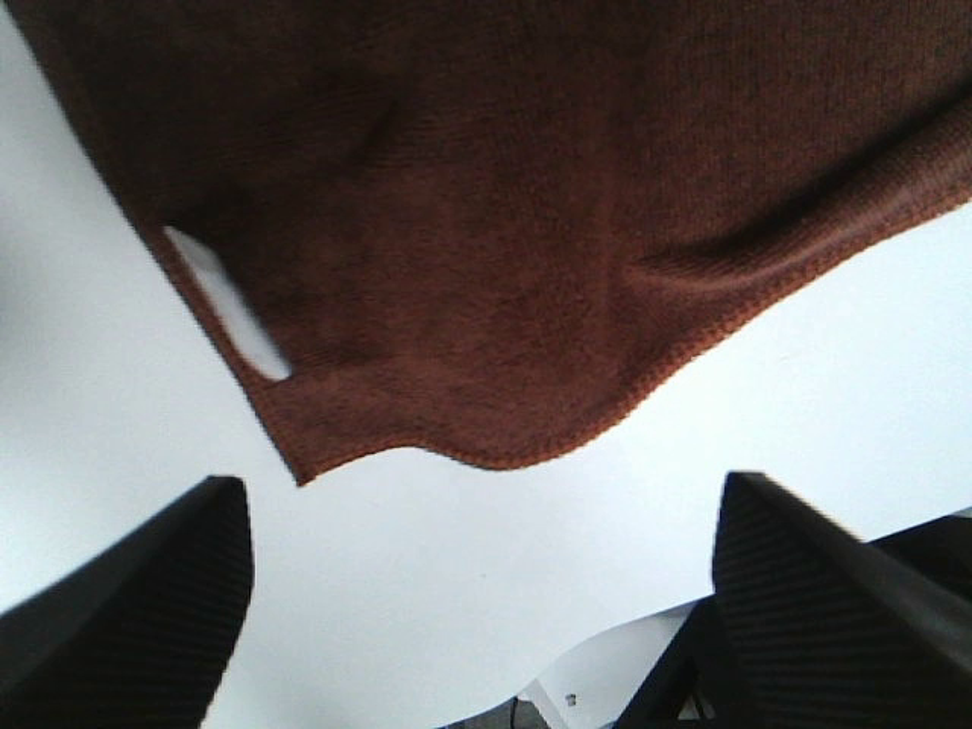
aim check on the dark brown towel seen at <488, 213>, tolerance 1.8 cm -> No.
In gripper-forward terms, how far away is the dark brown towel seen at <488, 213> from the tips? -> 4.2 cm.
